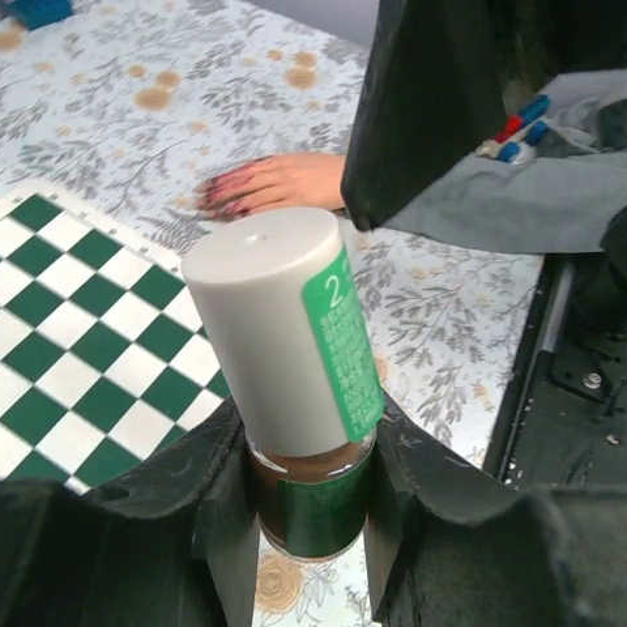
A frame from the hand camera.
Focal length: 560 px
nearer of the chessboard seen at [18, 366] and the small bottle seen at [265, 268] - the small bottle
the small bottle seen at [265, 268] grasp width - 0.022m
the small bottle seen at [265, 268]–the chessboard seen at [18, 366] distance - 0.448m
